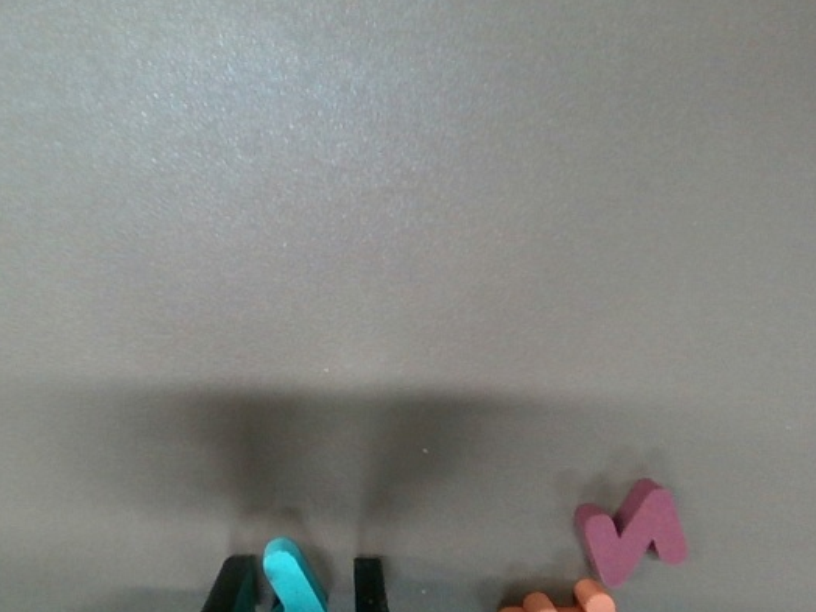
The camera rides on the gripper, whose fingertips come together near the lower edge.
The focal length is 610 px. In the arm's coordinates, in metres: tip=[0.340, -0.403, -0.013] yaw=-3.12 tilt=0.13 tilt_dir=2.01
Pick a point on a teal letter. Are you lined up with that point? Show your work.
Teal letter: at (291, 592)
Spot straight below the gripper: (301, 593)
Gap right in the image: about -0.002 m
Gap up in the image: about 0.007 m
Image right, in the arm's axes = (cos(yaw), sin(yaw)) = (cos(-3.12), sin(-3.12)) = (-1.000, -0.022)
Image up, in the arm's axes = (-sin(yaw), cos(yaw)) = (0.022, -1.000)
Move = gap right * image right + gap up * image up = -0.002 * (-1.000, -0.022) + 0.007 * (0.022, -1.000) = (0.002, -0.007) m
New position = tip + move = (0.340, -0.403) + (0.002, -0.007) = (0.342, -0.410) m
Distance to move = sqrt(0.002^2 + (-0.007)^2) = 0.007 m
Lined up (within 0.02 m)? 0.007 < 0.02, so yes
